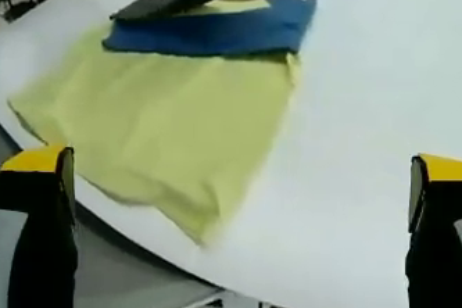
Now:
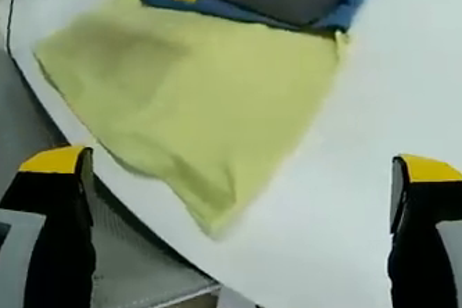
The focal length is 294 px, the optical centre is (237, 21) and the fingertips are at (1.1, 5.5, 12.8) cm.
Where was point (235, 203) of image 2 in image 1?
[219, 216]
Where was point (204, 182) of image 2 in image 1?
[190, 202]
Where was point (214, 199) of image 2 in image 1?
[200, 214]
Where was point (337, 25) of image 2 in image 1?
[288, 50]
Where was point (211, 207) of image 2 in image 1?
[199, 222]
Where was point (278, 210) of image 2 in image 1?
[258, 217]
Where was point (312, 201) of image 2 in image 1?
[288, 206]
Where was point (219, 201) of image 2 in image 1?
[206, 216]
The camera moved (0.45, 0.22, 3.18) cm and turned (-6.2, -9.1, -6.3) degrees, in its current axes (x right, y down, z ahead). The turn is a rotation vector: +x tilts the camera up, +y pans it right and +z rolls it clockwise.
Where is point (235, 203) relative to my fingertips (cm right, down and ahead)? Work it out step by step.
Same point in image 1: (219, 216)
Lens distortion: too large to triangulate
Estimated depth ≈ 16.9 cm
Right of the camera ≈ -0.2 cm
Down from the camera ≈ 12.2 cm
From the fingertips = (right, down, depth) − fingertips = (-0.2, 12.2, 16.9) − (1.1, 5.5, 12.8) = (-1.3, 6.7, 4.1) cm
If I closed now, would that point be between the fingertips? no
